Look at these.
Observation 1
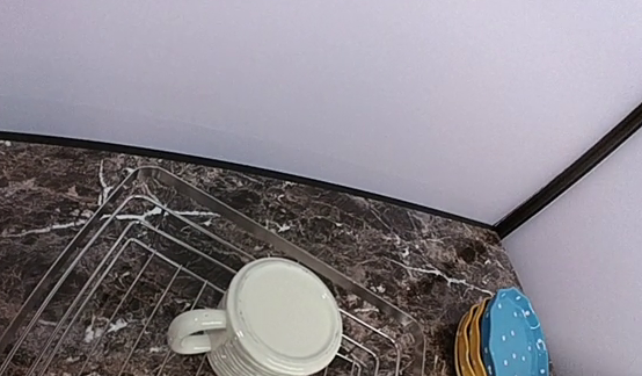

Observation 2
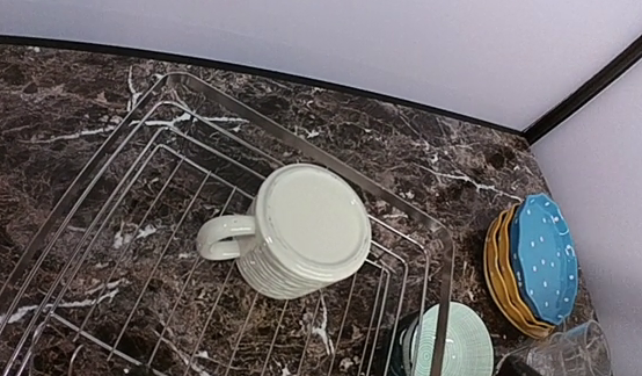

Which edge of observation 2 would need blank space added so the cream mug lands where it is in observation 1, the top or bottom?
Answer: top
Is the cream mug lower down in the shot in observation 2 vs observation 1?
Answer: no
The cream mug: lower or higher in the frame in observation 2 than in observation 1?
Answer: higher
